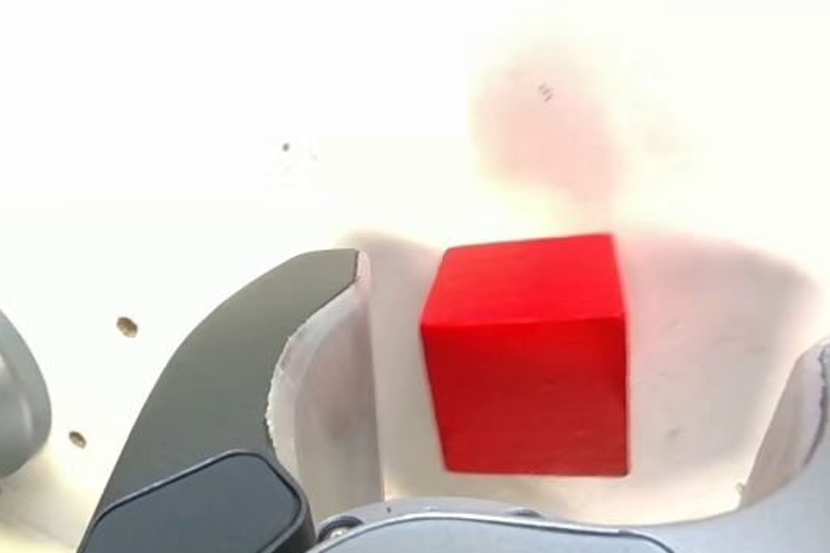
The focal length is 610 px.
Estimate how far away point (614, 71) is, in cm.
13.0
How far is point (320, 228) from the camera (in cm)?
16.7
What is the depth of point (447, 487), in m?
0.202
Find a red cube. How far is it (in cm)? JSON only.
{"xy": [521, 324], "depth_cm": 12.0}
